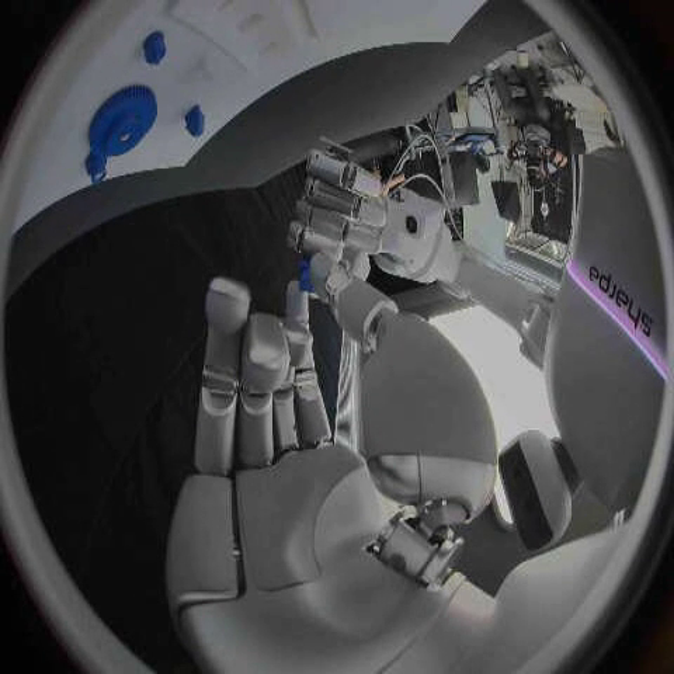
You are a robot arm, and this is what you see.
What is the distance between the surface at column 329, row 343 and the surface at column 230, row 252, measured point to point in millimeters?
approximately 1477 mm

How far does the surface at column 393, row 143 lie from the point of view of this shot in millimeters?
approximately 1094 mm

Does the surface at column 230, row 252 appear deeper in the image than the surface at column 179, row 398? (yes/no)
yes

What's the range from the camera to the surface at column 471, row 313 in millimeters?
approximately 1931 mm

